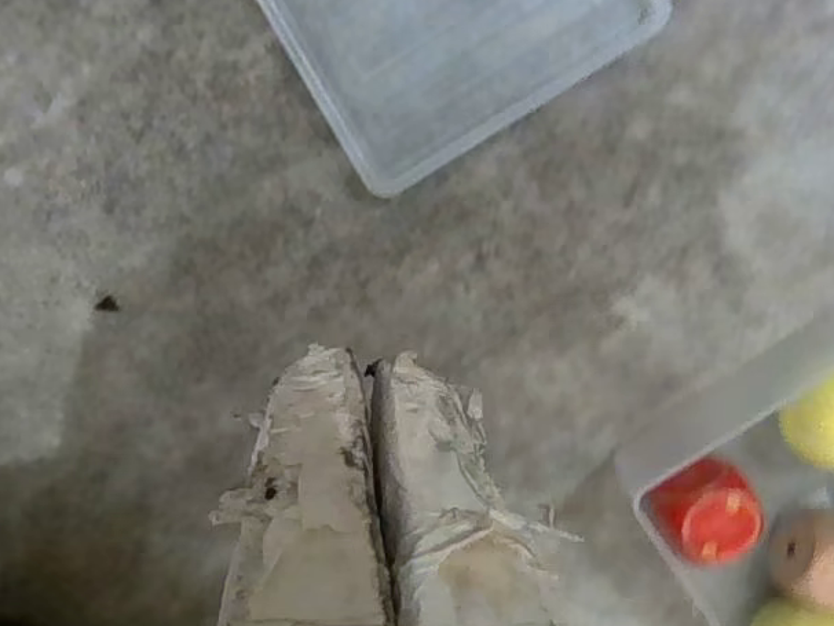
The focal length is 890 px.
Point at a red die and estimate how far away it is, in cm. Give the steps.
Location: (703, 505)
Opposite edges: (682, 471), (737, 557)
Size in pixels = sqrt((737 - 682)^2 + (557 - 471)^2) = 102 px
Physical size ≈ 5.8 cm
Distance from the camera = focal length * physical size / size in pixels = 890 * 5.8 / 102 = 50.6 cm
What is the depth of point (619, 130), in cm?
48.7
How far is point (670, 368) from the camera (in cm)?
52.7
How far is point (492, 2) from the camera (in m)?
0.470
